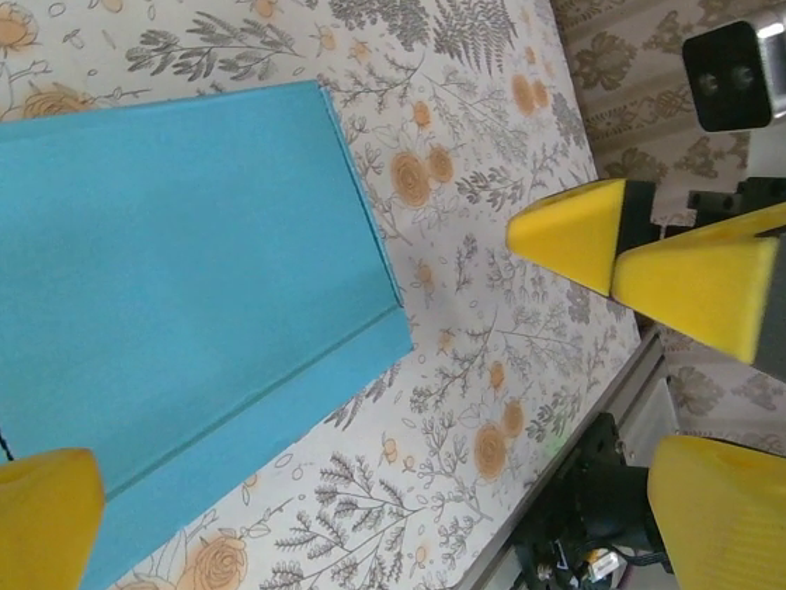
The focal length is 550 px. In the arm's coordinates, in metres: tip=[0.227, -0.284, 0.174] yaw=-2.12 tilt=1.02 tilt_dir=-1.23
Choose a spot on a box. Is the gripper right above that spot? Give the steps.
Box: at (146, 281)
Going straight down, the gripper lands at: (62, 445)
Gap right in the picture ≈ 0.013 m
Gap up in the picture ≈ 0.059 m
Picture right, in the arm's axes = (cos(yaw), sin(yaw)) = (cos(-2.12), sin(-2.12)) = (-0.522, -0.853)
Picture up, in the arm's axes = (-sin(yaw), cos(yaw)) = (0.853, -0.522)
Move = gap right × picture right + gap up × picture up = 0.013 × (-0.522, -0.853) + 0.059 × (0.853, -0.522) = (0.044, -0.042) m
New position = tip + move = (0.227, -0.284) + (0.044, -0.042) = (0.271, -0.326) m
Distance to move = √(0.044² + (-0.042)²) = 0.061 m
Lined up (within 0.02 m)? 0.061 ≥ 0.02, so no
